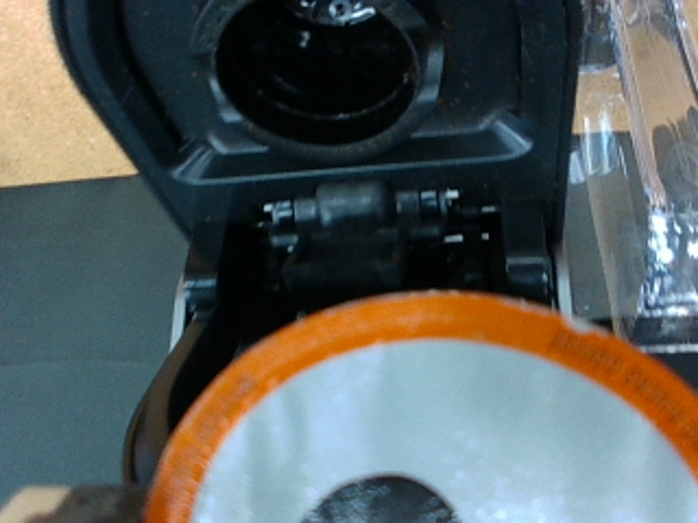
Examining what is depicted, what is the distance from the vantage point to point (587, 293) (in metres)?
0.250

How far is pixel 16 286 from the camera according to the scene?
0.581 metres

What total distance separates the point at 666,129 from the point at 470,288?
88 millimetres

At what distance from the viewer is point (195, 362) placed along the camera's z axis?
0.180m

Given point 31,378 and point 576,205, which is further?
point 31,378

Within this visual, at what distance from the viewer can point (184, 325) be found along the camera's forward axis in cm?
20.6

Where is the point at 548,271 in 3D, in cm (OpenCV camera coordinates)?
(5.2, 0.3, 18.6)

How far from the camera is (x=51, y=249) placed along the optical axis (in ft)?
1.966

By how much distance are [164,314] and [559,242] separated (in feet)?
1.316

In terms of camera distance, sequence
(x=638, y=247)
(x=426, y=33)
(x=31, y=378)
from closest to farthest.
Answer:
(x=426, y=33) → (x=638, y=247) → (x=31, y=378)

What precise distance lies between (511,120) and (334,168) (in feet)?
0.162

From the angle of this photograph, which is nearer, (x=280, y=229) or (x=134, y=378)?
(x=280, y=229)

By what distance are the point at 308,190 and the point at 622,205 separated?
0.389 ft

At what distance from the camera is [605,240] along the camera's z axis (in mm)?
256

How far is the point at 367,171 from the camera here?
186mm

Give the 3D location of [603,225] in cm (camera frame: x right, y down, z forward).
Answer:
(9.4, -1.3, 25.9)

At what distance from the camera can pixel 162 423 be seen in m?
0.155
